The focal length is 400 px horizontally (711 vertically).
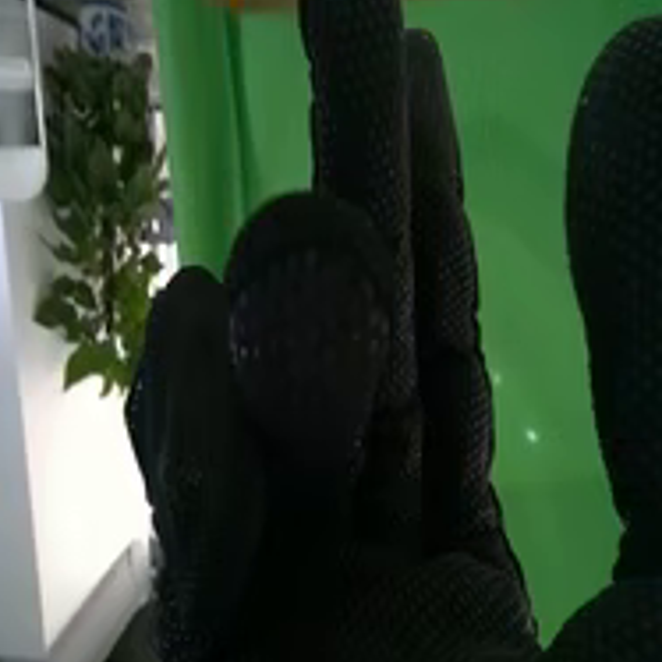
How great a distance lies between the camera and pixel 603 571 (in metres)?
1.24

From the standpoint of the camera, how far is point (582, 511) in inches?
48.26

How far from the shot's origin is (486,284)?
117.8 centimetres

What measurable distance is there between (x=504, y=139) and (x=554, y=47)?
18.5 cm

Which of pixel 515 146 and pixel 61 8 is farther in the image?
pixel 61 8

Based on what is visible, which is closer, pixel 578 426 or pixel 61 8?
pixel 578 426

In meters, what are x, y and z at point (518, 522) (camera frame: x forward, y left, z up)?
(1.247, -0.595, -0.342)

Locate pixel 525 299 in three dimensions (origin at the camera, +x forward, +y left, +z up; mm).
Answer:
(1171, -578, 53)

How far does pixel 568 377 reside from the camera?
1184 millimetres

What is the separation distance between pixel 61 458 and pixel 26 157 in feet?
3.65

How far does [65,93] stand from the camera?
2478 mm

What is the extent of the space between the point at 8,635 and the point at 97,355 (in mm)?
1090

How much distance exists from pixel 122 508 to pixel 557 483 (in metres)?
3.22

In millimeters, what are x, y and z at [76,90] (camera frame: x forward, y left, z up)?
(2485, 1569, 834)

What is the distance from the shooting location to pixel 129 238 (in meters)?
2.73

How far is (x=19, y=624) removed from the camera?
2.50m

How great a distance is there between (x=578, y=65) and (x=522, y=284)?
366 millimetres

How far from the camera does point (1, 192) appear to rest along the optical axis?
2.18 meters

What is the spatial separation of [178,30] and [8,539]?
228.7cm

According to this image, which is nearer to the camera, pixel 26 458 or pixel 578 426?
pixel 578 426

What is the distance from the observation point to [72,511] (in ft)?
8.99
